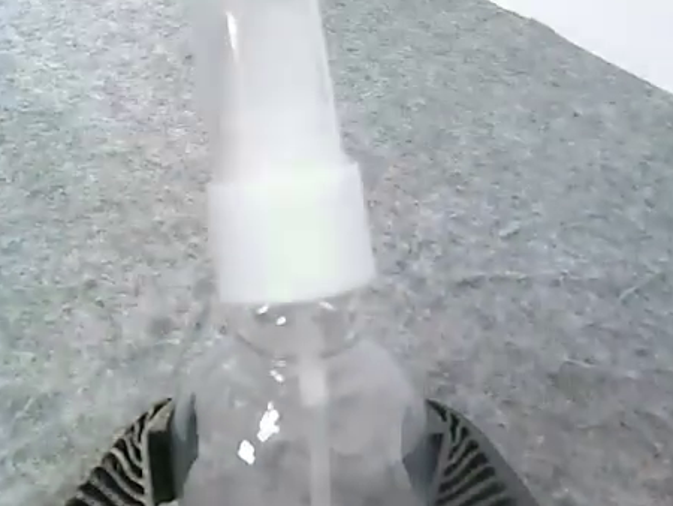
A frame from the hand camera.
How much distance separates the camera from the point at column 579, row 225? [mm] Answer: About 365 millimeters.
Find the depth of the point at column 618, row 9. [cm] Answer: I'd estimate 48.2 centimeters.
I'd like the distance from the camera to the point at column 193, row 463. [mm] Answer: I'd estimate 119 millimeters.
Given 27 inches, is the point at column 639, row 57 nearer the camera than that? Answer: Yes
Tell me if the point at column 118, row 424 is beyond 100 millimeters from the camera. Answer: Yes
